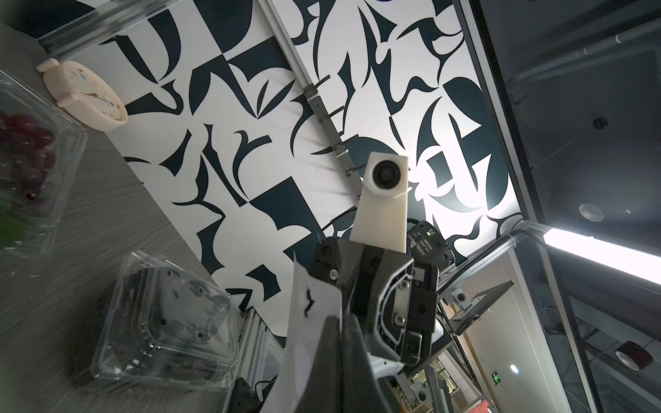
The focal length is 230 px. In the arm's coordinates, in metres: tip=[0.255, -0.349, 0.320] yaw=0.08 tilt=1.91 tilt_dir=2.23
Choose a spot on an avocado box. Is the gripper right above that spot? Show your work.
Avocado box: pixel (165, 314)
Spot straight below the gripper: (297, 359)
Gap right in the image: about -0.081 m
Gap up in the image: about 0.215 m
Image right, in the arm's axes = (cos(yaw), sin(yaw)) = (cos(0.08), sin(0.08)) = (0.997, 0.080)
Image up, in the arm's axes = (-sin(yaw), cos(yaw)) = (-0.080, 0.997)
Move = gap right * image right + gap up * image up = -0.081 * (0.997, 0.080) + 0.215 * (-0.080, 0.997) = (-0.098, 0.208) m
Target = tip + move = (0.255, -0.349) + (-0.098, 0.208) = (0.157, -0.141) m
Distance to move = sqrt((-0.098)^2 + 0.208^2) = 0.230 m
Lined up (within 0.02 m)? 0.230 >= 0.02, so no
